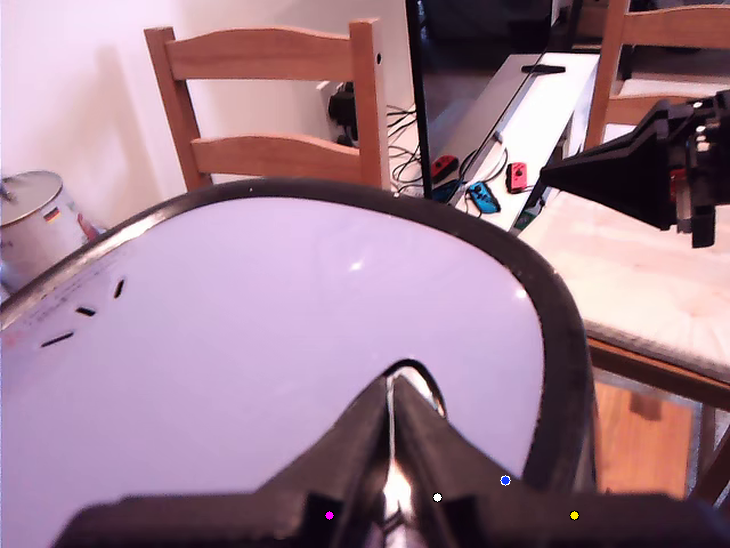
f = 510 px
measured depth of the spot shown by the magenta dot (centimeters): 6.7
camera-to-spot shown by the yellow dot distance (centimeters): 5.4
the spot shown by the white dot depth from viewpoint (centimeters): 7.8
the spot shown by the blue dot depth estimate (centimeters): 8.1
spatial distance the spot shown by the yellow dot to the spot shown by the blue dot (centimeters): 2.8
